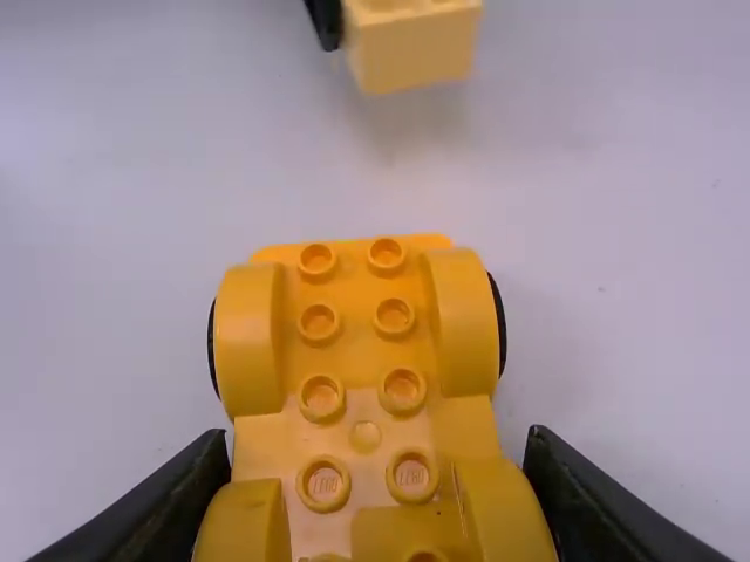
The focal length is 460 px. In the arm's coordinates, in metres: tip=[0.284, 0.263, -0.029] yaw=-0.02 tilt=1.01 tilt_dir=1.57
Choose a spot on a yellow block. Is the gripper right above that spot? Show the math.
Yellow block: pixel (402, 43)
Where the gripper would land: (379, 454)
Error right in the image: about 0.008 m
Error up in the image: about 0.092 m
Image right, in the arm's axes = (cos(yaw), sin(yaw)) = (cos(-0.02), sin(-0.02)) = (1.000, -0.020)
Image up, in the arm's axes = (-sin(yaw), cos(yaw)) = (0.020, 1.000)
Move = error right * image right + error up * image up = 0.008 * (1.000, -0.020) + 0.092 * (0.020, 1.000) = (0.010, 0.092) m
New position = tip + move = (0.284, 0.263) + (0.010, 0.092) = (0.294, 0.355) m
Length of the move = sqrt(0.010^2 + 0.092^2) = 0.093 m
Lined up (within 0.02 m)? 0.093 >= 0.02, so no
